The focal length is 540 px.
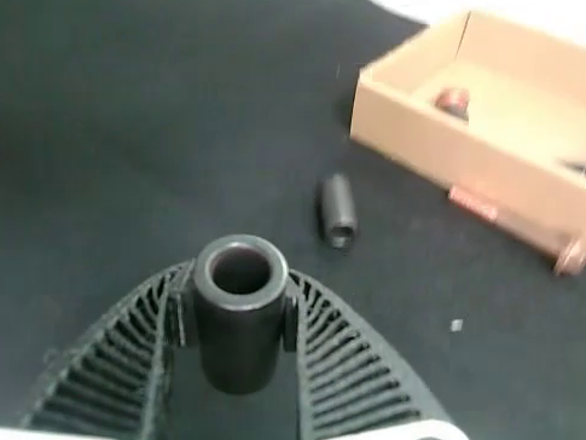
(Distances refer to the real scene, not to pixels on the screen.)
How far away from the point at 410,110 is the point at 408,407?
0.24m

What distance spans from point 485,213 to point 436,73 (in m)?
0.15

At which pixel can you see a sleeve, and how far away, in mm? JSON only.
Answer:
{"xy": [236, 349], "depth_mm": 120}

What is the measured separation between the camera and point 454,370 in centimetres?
23.1

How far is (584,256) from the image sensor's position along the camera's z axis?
26.6 cm

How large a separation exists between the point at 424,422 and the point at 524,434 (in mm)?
157

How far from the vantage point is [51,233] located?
0.26 meters

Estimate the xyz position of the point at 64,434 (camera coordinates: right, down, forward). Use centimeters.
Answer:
(-3.3, 3.1, 8.0)

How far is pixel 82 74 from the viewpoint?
37.1 cm

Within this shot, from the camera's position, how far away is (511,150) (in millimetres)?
279

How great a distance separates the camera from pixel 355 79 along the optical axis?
1.306ft

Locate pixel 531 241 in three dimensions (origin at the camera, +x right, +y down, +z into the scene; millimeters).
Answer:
(120, 11, 283)

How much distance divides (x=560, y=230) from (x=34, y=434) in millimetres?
271

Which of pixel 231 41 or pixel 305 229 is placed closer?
pixel 305 229

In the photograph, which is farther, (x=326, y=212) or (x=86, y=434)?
(x=326, y=212)

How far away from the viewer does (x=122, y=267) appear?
0.25m

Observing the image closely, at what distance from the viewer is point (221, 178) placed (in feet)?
1.00

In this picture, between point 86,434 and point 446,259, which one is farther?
point 446,259
